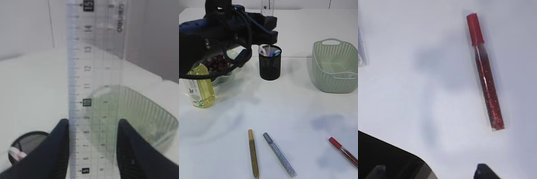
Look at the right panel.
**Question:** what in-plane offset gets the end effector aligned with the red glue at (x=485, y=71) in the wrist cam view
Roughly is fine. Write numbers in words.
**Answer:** sixty-six millimetres to the right, zero millimetres up

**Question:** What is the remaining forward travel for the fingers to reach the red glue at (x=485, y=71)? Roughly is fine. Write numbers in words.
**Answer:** one hundred seventy-nine millimetres

